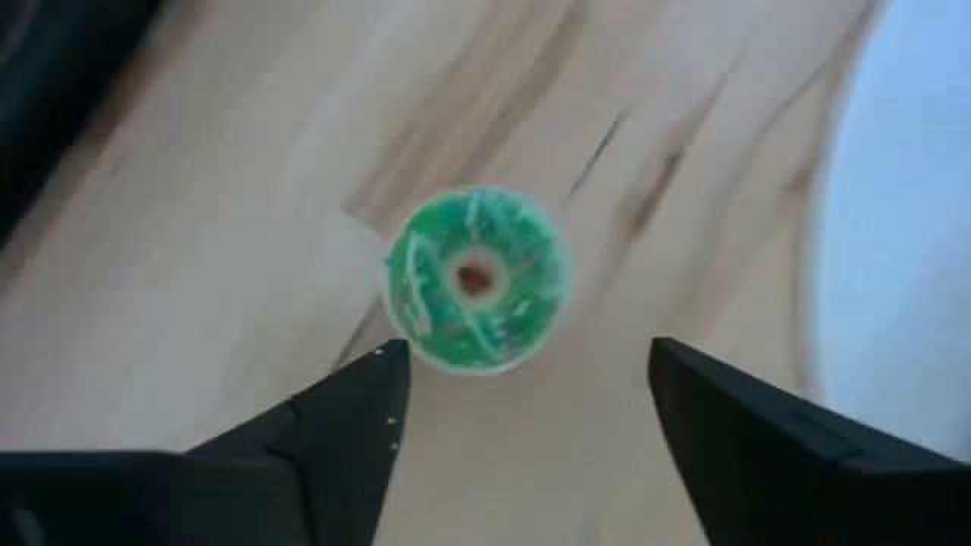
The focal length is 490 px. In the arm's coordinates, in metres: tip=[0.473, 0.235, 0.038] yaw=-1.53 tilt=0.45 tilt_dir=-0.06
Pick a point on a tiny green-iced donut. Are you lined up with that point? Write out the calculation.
Tiny green-iced donut: pixel (474, 279)
Spot straight below the gripper: (526, 359)
Gap right in the image: about -0.013 m
Gap up in the image: about 0.021 m
Image right, in the arm's axes = (cos(yaw), sin(yaw)) = (cos(-1.53), sin(-1.53)) = (0.041, -0.999)
Image up, in the arm's axes = (-sin(yaw), cos(yaw)) = (0.999, 0.041)
Move = gap right * image right + gap up * image up = -0.013 * (0.041, -0.999) + 0.021 * (0.999, 0.041) = (0.020, 0.014) m
Goal = tip + move = (0.473, 0.235) + (0.020, 0.014) = (0.493, 0.249) m
Distance to move = sqrt(0.020^2 + 0.014^2) = 0.024 m
Lined up (within 0.02 m)? 0.024 >= 0.02, so no
